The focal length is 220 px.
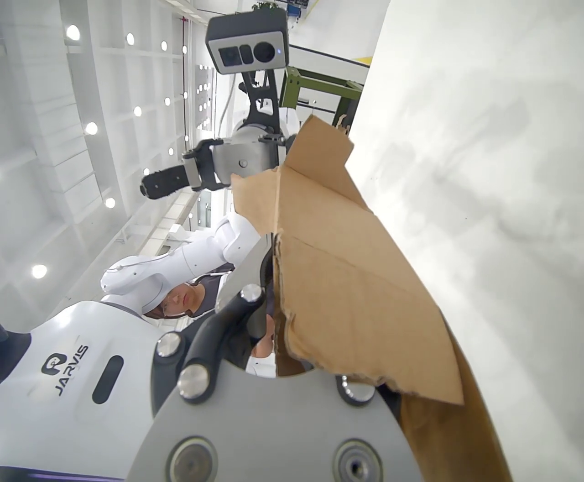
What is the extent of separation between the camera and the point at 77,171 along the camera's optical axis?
3.88 meters

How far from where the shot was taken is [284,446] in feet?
0.15

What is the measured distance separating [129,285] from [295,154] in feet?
1.77

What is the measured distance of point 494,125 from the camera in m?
0.21

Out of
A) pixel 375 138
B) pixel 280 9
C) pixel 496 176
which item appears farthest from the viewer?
pixel 375 138

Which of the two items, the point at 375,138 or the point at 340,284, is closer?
the point at 340,284

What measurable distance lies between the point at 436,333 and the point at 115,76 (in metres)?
6.17

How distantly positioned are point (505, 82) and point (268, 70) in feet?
0.82

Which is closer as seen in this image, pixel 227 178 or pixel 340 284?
pixel 340 284

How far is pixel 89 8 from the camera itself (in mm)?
3202

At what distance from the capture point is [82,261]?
13.442ft

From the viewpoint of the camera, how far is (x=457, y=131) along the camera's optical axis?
260 mm

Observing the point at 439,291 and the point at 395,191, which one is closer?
the point at 439,291

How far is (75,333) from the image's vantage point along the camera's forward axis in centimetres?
32.4

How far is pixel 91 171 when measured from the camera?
4.17 m

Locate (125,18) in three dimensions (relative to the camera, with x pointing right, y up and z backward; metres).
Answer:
(-3.181, 4.170, -3.971)

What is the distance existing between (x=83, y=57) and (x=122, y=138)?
1599 mm

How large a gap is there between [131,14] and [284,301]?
6721mm

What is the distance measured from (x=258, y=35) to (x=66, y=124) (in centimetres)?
528.8

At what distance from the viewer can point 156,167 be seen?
5.96 meters

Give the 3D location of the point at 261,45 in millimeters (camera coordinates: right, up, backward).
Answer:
(-18, 145, -169)

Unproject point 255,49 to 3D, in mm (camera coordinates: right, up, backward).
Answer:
(-23, 144, -172)

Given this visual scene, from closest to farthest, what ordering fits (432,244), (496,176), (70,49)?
(496,176) < (432,244) < (70,49)
